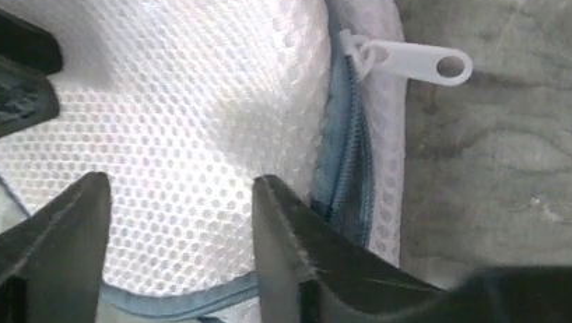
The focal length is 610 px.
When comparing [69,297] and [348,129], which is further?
[348,129]

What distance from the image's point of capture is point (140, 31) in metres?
0.162

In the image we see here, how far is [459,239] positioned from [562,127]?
0.034 m

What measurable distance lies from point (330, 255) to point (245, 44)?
0.064 metres

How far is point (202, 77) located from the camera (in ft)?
0.498

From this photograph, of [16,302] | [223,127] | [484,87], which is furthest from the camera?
[223,127]

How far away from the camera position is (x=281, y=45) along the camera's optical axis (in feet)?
0.437

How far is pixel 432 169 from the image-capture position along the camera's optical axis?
14.6 cm

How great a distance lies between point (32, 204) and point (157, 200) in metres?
0.062

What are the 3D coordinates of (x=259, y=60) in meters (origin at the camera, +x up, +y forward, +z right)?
(0.023, 0.140, -0.007)

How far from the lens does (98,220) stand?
0.136m

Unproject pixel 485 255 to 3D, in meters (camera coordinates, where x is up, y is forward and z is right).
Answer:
(-0.020, 0.143, 0.043)

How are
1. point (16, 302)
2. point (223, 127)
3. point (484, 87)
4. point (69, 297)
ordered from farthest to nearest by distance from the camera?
1. point (223, 127)
2. point (484, 87)
3. point (69, 297)
4. point (16, 302)

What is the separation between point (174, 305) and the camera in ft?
0.587

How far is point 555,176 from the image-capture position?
131 millimetres

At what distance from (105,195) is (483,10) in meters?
0.095

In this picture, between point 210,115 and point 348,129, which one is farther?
point 210,115

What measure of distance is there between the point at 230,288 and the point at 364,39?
0.253ft

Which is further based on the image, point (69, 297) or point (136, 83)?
point (136, 83)

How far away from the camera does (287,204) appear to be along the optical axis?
0.390 ft

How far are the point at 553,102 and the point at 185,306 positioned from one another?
10.9 centimetres

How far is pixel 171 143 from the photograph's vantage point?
17.1 cm

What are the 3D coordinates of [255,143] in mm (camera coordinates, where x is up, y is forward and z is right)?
(5, 151, -8)
